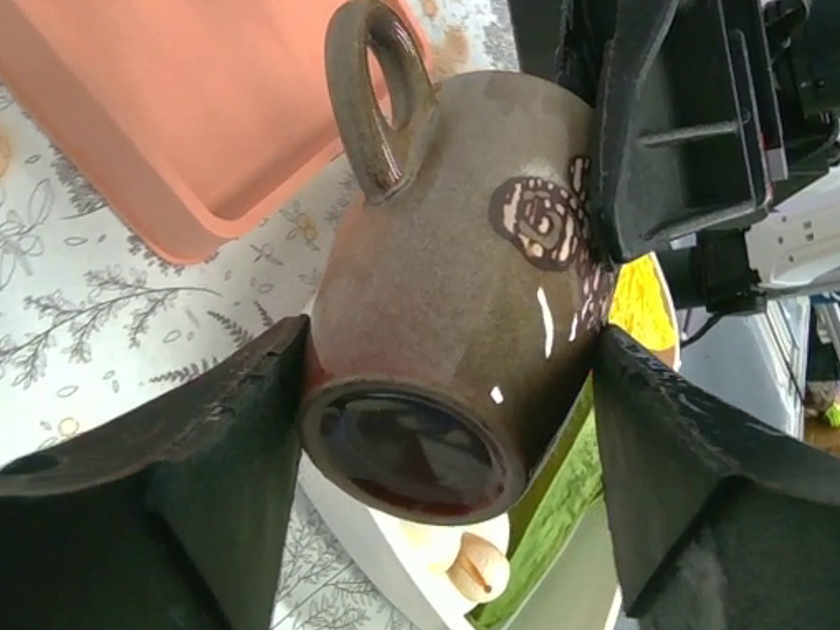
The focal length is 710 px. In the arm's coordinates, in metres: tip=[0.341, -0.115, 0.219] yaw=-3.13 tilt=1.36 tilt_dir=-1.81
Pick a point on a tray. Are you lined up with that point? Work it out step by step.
Tray: at (118, 10)
Going straight down, the gripper lands at: (38, 421)
Gap right in the picture ≈ -0.011 m (measured parallel to the ground, though from here the point appears right of the landing spot)
Gap up in the picture ≈ 0.179 m
Picture right, in the arm's axes = (cos(yaw), sin(yaw)) = (cos(-3.13), sin(-3.13)) = (-1.000, -0.012)
Picture up, in the arm's axes = (-sin(yaw), cos(yaw)) = (0.012, -1.000)
Move = gap right × picture right + gap up × picture up = -0.011 × (-1.000, -0.012) + 0.179 × (0.012, -1.000) = (0.013, -0.179) m
Goal = tip + move = (0.341, -0.115) + (0.013, -0.179) = (0.354, -0.294) m
Distance to move = √(0.013² + (-0.179)²) = 0.179 m
Lined up (within 0.02 m)? 0.179 ≥ 0.02, so no
